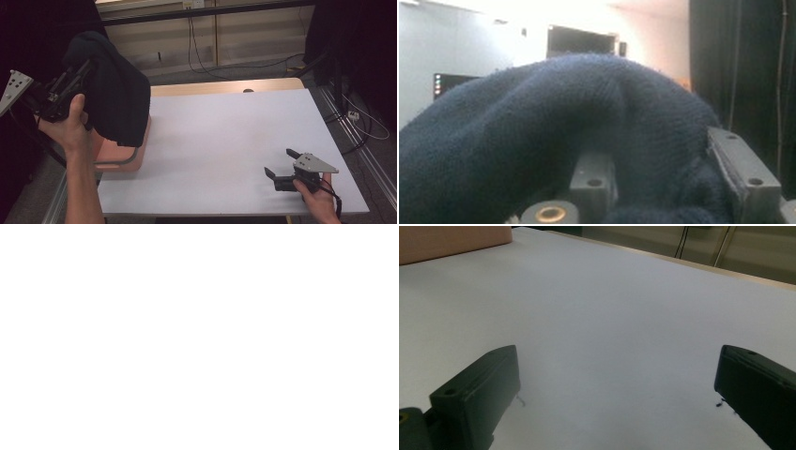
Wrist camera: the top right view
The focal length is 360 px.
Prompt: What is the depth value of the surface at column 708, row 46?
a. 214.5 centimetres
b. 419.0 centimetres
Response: a

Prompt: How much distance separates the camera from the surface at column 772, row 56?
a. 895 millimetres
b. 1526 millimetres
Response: b

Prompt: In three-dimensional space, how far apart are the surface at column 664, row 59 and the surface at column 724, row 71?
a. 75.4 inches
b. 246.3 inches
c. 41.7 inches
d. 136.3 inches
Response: d

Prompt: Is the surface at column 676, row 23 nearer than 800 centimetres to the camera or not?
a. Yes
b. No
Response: a

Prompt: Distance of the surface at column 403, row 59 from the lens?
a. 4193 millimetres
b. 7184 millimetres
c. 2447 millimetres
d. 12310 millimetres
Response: a

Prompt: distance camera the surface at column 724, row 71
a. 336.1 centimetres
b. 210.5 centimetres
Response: b

